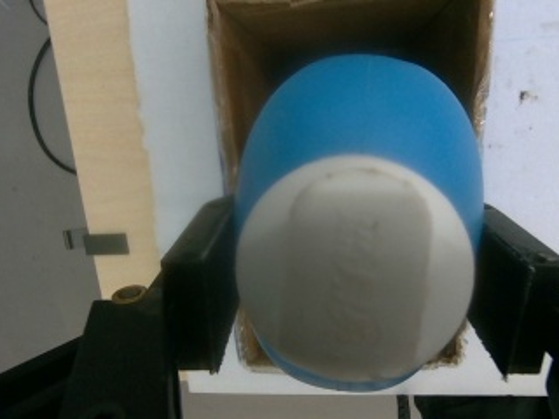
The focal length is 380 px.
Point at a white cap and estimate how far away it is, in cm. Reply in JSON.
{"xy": [355, 262], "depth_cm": 6.9}
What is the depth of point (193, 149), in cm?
32.3
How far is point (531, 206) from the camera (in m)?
0.298
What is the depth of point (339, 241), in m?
0.068
